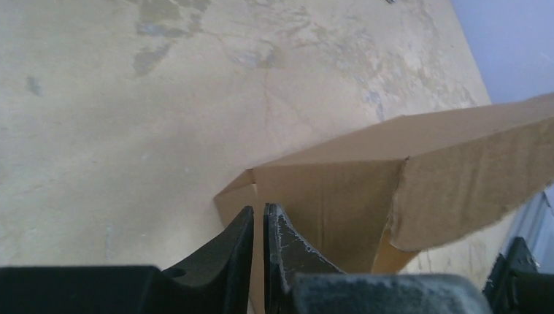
Prompt: So is the surface at (15, 209) further from the camera than 93 mm, would you say? Reply YES or NO.
Response: YES

Prompt: For this image, determine the depth of the surface at (77, 239). Use millimeters.
Response: 160 mm

Prompt: Please tell me the depth of the surface at (6, 211) as seen from the camera. Use millimeters.
Response: 147 mm

Prompt: What is the distance between the camera and the surface at (168, 123)? Use millimeters.
Response: 201 mm

Prompt: What distance separates the surface at (478, 20) from the surface at (276, 150)? Use millimeters.
Response: 549 mm

